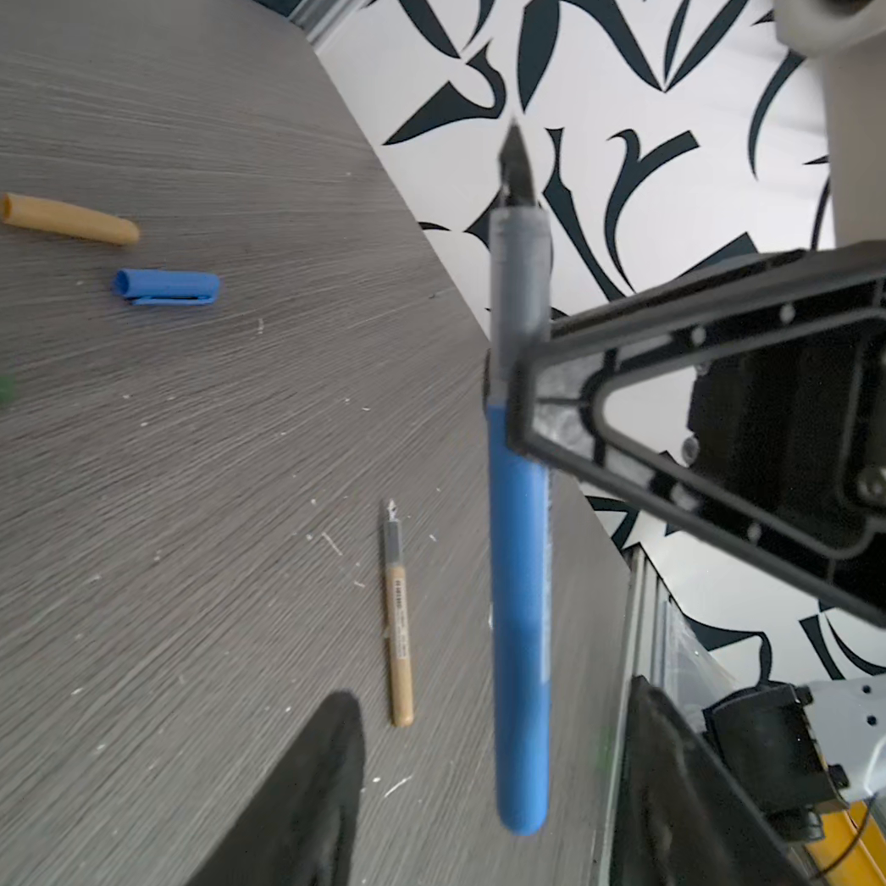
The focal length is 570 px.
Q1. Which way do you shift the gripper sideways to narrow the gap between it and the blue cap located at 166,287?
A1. Left

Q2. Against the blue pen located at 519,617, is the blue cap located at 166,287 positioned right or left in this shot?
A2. Left

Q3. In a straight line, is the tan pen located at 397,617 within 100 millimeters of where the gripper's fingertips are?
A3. No

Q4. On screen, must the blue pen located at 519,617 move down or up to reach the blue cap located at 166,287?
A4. Up

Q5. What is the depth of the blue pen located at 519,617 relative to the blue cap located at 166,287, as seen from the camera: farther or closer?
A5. Closer

